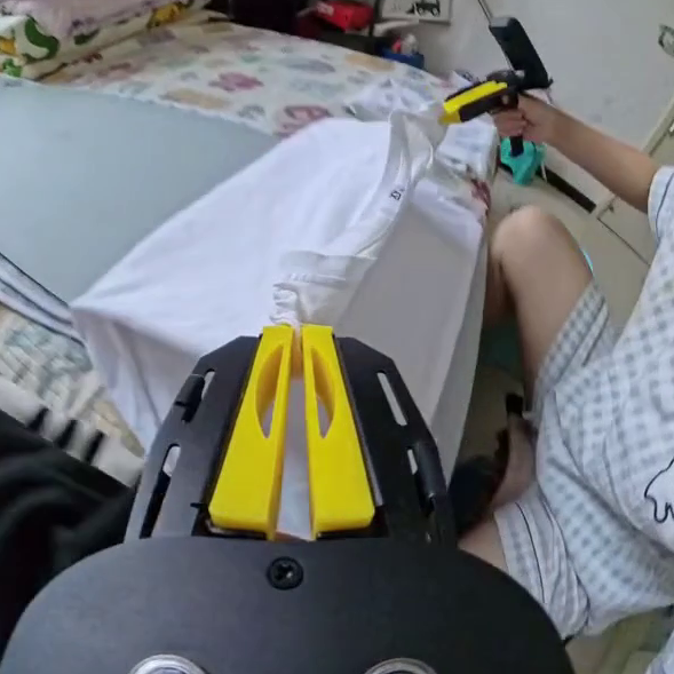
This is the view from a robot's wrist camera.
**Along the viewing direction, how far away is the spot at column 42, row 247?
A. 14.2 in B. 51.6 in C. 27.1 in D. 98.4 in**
A

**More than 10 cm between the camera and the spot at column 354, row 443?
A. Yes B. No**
B

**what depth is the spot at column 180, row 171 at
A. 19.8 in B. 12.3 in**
A

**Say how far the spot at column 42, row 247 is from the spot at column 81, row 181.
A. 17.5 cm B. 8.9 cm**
A

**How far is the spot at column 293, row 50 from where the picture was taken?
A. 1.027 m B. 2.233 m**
A

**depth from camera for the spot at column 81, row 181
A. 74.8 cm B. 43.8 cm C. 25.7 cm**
B

